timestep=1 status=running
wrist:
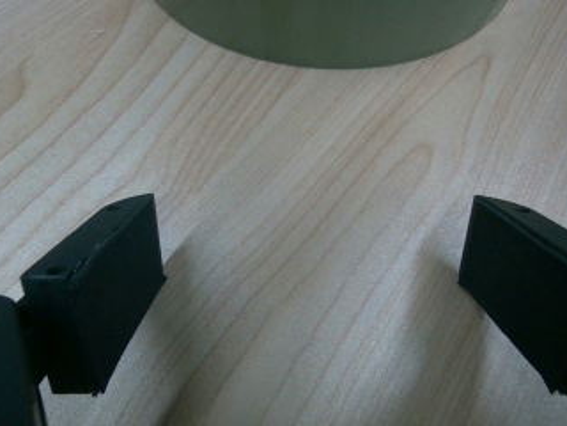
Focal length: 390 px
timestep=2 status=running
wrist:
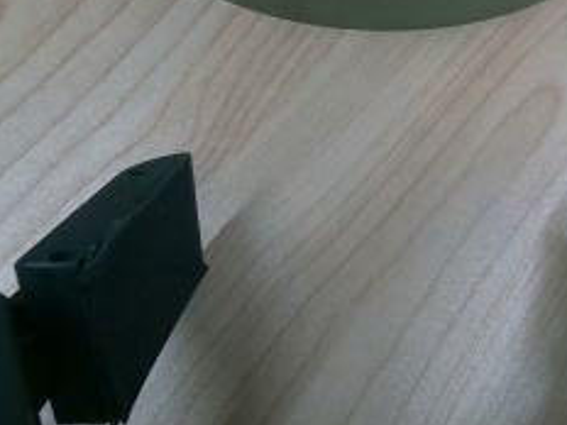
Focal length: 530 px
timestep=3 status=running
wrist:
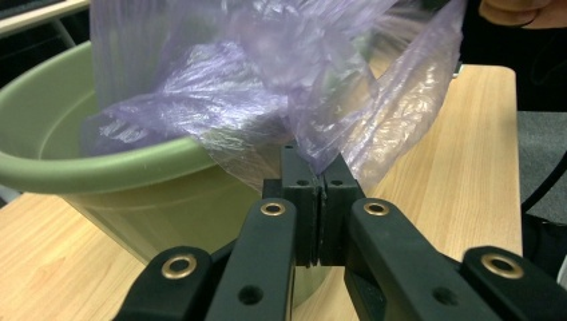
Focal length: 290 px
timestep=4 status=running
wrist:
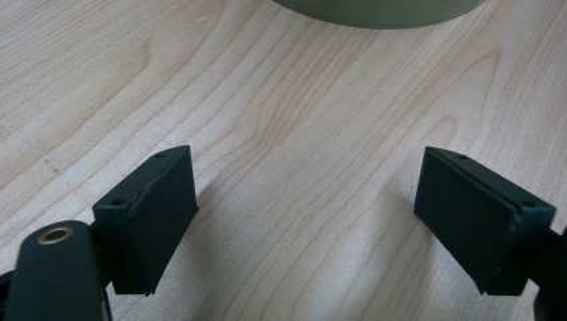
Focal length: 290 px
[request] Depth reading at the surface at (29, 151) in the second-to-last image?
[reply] 16.0 centimeters
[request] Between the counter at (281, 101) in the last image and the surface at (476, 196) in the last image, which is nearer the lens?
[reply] The surface at (476, 196) in the last image
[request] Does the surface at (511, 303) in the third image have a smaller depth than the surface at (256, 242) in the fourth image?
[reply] Yes
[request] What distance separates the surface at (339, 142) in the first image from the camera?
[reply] 12.1 centimeters
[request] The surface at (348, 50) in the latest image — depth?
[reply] 13.5 centimeters
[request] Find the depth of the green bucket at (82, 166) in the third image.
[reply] 9.7 centimeters
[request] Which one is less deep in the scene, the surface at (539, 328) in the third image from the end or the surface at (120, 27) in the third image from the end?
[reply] The surface at (539, 328) in the third image from the end
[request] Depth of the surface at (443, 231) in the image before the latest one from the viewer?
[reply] 27.0 centimeters
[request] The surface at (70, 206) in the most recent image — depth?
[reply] 10.2 centimeters
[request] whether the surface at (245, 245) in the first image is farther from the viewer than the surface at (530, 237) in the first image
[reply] Yes
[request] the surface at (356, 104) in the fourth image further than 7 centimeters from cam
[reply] Yes
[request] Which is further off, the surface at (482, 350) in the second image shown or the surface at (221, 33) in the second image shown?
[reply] The surface at (221, 33) in the second image shown
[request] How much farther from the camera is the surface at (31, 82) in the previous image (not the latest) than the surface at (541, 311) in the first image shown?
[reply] 11.7 centimeters
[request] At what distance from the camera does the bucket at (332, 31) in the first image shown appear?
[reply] 12.0 centimeters
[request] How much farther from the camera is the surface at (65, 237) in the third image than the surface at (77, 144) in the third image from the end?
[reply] 22.4 centimeters
